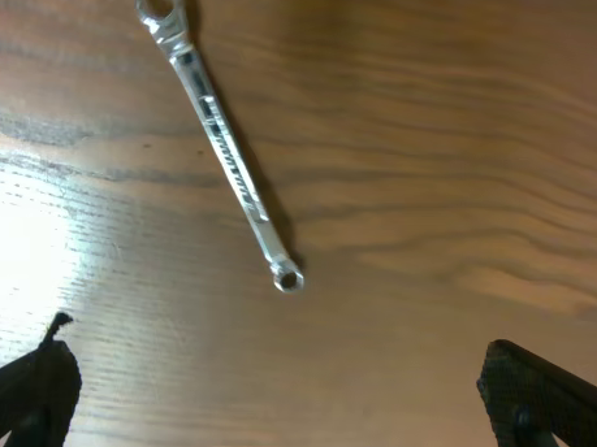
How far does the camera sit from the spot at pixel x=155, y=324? 23.8 cm.
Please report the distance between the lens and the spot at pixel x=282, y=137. 20.9 cm.
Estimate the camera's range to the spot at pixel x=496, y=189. 24.6 cm.
